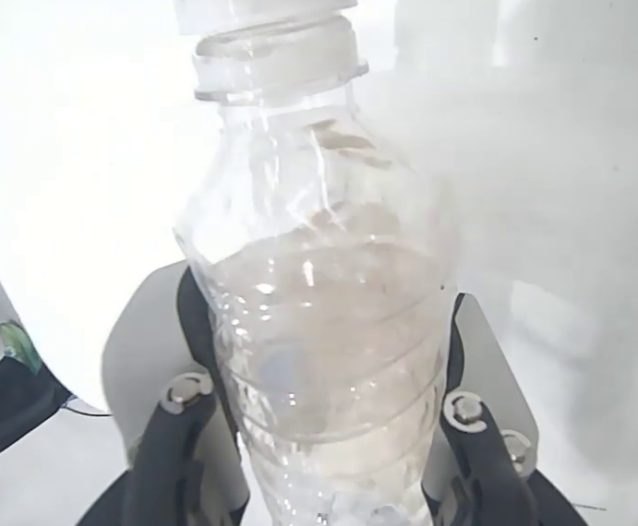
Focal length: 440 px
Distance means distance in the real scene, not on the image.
As the crow flies, the point at (280, 458) to the point at (84, 169) is 186mm.
In the comparison between the point at (30, 212) and the point at (75, 44), the closer to the camera is the point at (75, 44).
The picture puts the point at (84, 169) at a depth of 227mm.
Checking the point at (366, 413) against the point at (522, 224), the farther from the camera turns out to be the point at (522, 224).
From where the picture was taken, the point at (280, 458) is about 108mm away.
